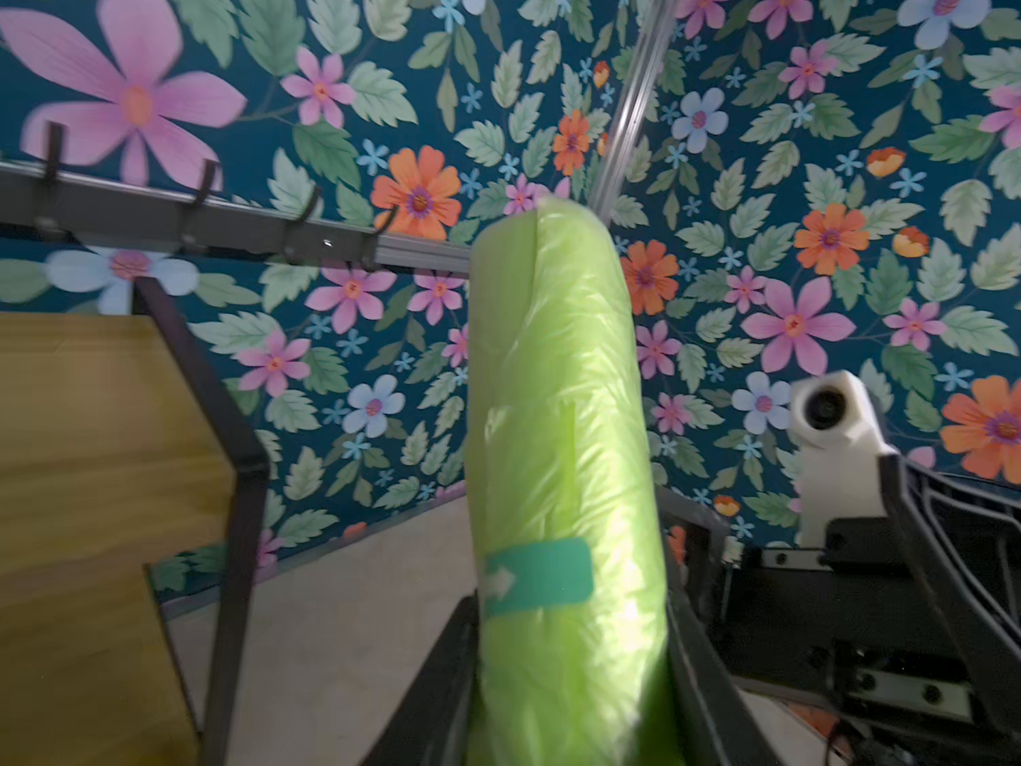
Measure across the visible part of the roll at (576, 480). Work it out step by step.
True size ≈ 3.5 cm
Edges: (467, 481), (651, 480)
Size in pixels = sqrt((651 - 467)^2 + (481 - 480)^2) = 184 px
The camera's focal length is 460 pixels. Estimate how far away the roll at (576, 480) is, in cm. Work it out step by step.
Distance = focal length * true size / size in pixels = 460 * 3.5 / 184 = 8.8 cm
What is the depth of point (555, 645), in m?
0.069
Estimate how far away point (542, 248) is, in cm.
9.9
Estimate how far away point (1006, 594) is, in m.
0.133
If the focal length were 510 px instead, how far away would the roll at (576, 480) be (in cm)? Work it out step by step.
Distance = focal length * true size / size in pixels = 510 * 3.5 / 184 = 9.7 cm
